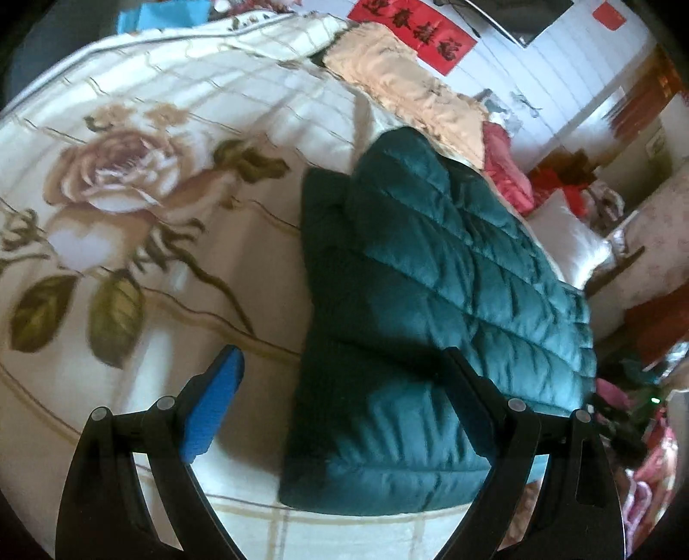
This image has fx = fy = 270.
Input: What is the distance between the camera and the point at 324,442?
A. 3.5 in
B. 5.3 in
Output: A. 3.5 in
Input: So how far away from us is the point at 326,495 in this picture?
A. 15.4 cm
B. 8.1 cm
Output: B. 8.1 cm
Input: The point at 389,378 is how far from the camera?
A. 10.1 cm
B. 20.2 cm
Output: A. 10.1 cm
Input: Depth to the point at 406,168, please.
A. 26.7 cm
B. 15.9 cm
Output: B. 15.9 cm
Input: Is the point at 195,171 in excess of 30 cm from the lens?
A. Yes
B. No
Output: B. No
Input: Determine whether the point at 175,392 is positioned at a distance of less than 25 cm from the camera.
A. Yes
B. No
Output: A. Yes
